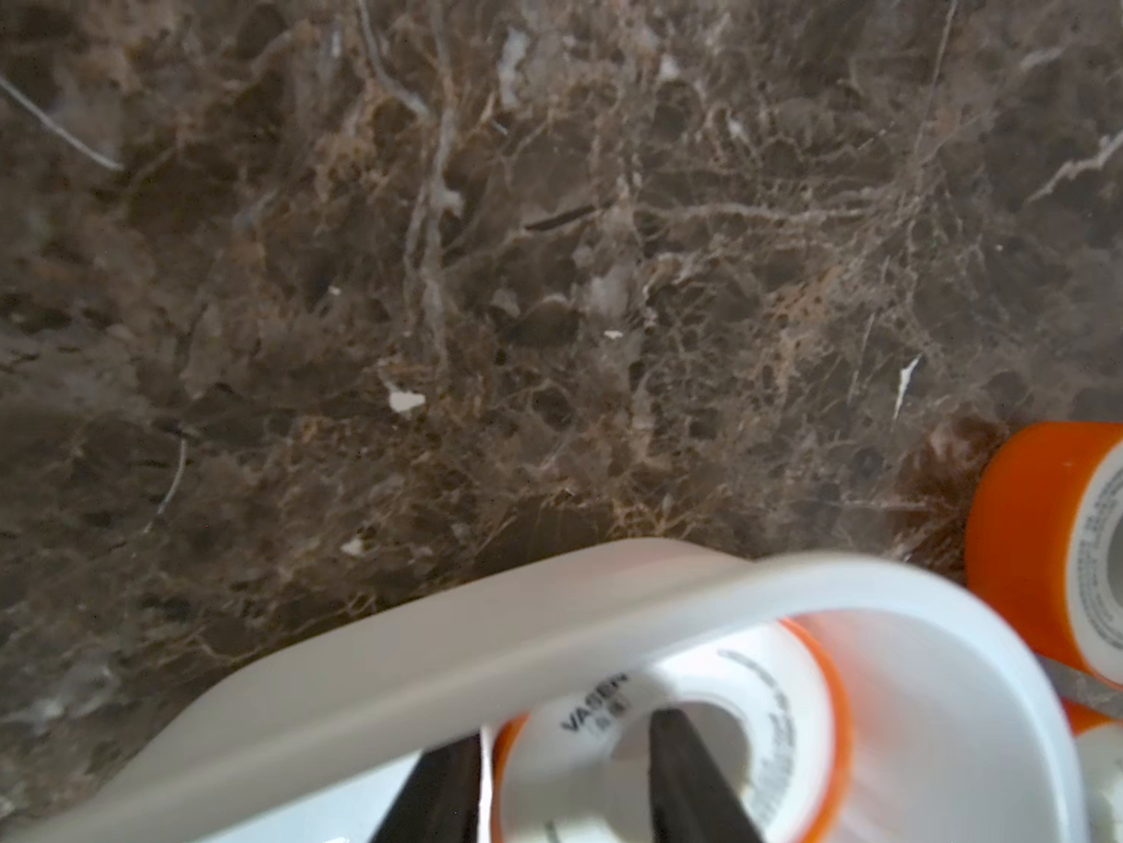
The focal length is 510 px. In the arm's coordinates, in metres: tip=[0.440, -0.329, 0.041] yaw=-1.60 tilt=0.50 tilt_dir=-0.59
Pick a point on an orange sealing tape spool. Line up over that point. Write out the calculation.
Orange sealing tape spool: pixel (1105, 538)
Spot straight below the gripper: (532, 668)
Gap right in the image: about 0.154 m
Gap up in the image: about 0.026 m
Image right, in the arm's axes = (cos(yaw), sin(yaw)) = (cos(-1.60), sin(-1.60)) = (-0.029, -1.000)
Image up, in the arm's axes = (-sin(yaw), cos(yaw)) = (1.000, -0.029)
Move = gap right * image right + gap up * image up = 0.154 * (-0.029, -1.000) + 0.026 * (1.000, -0.029) = (0.022, -0.155) m
Target = tip + move = (0.440, -0.329) + (0.022, -0.155) = (0.462, -0.484) m
Distance to move = sqrt(0.022^2 + (-0.155)^2) = 0.157 m
Already lined up (within 0.02 m)? 0.157 >= 0.02, so no
